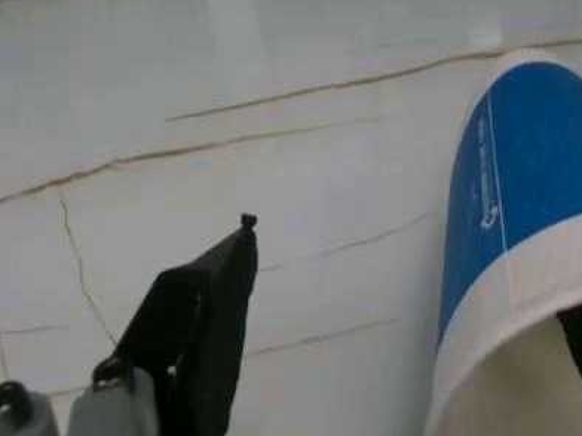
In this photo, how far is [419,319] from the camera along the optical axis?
0.539ft

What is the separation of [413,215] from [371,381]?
63mm

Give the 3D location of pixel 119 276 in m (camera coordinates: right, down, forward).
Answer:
(-0.071, 0.019, 0.210)

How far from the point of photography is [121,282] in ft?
0.68

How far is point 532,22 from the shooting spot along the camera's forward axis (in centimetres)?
27.0

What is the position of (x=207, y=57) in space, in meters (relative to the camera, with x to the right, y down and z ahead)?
(-0.052, -0.076, 0.319)

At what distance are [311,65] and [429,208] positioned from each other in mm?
120

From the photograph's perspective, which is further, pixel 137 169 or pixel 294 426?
pixel 137 169

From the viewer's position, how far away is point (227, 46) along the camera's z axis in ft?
1.06

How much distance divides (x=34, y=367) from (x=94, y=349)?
0.02 m

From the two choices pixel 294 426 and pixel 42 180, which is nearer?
pixel 294 426

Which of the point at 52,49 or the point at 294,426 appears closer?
the point at 294,426

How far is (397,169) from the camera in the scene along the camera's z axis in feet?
0.71

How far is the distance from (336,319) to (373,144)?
0.270ft

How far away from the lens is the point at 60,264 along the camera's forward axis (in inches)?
8.77

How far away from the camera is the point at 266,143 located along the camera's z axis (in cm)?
24.7

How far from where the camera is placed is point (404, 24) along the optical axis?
0.975 ft
